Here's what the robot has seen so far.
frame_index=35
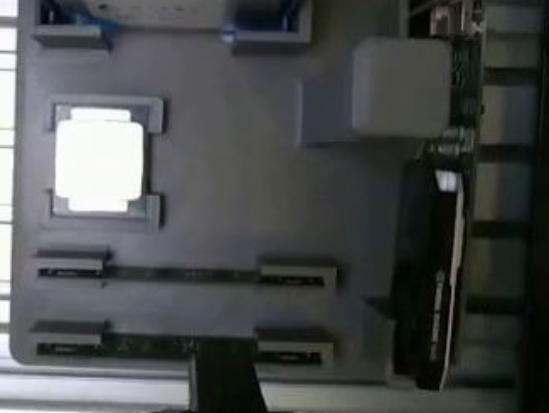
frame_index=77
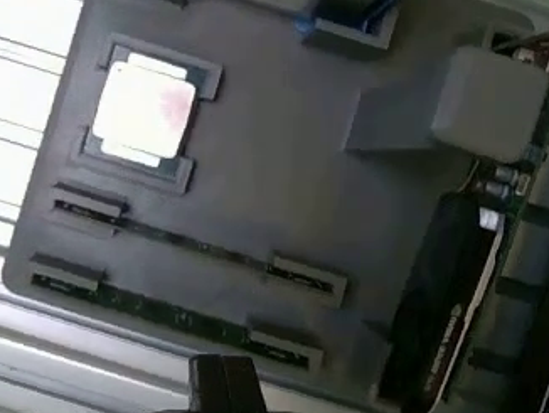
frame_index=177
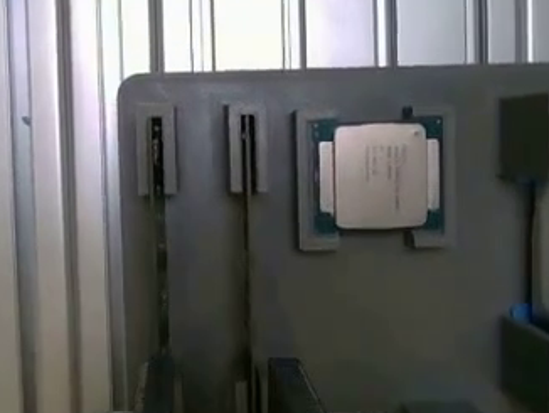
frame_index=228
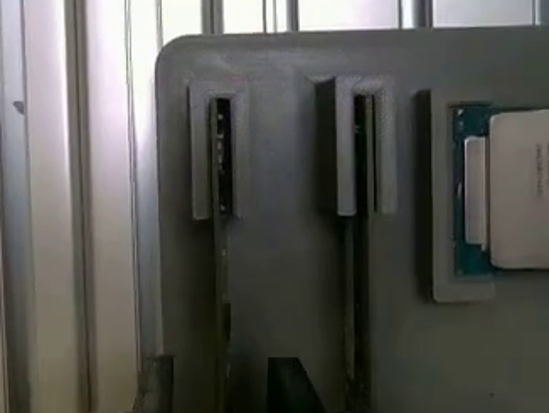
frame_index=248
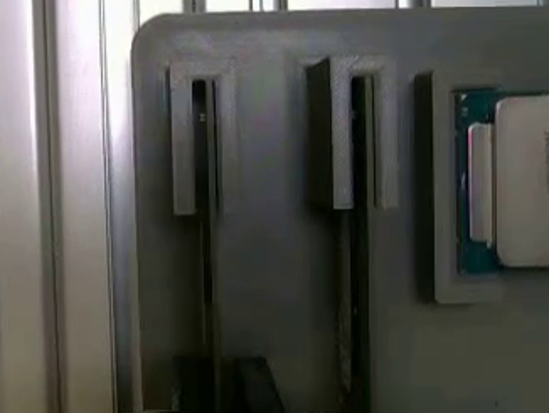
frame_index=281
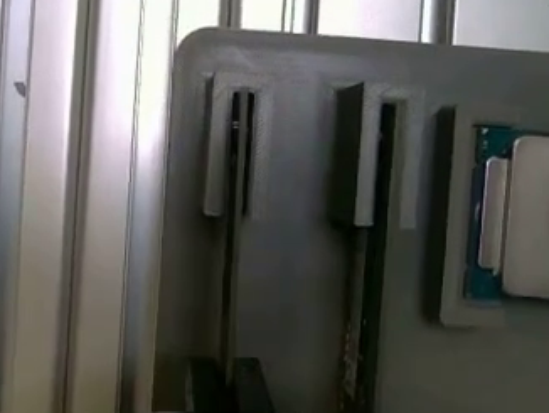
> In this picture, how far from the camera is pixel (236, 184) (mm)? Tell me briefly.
I'd estimate 159 mm.
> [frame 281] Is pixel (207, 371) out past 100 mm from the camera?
yes
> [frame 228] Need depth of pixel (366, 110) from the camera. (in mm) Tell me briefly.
The depth is 166 mm.
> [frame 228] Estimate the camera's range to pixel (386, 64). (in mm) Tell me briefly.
Depth: 191 mm.
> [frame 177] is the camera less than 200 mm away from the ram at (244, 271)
no
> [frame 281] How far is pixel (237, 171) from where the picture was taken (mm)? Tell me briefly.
The depth is 158 mm.
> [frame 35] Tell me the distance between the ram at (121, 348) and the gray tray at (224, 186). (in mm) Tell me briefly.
The distance is about 95 mm.
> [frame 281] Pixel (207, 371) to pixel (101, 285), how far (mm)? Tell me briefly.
55 mm or so.
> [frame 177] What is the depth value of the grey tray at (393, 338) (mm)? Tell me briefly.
296 mm.
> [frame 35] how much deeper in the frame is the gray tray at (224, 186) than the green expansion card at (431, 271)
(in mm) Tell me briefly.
By about 55 mm.
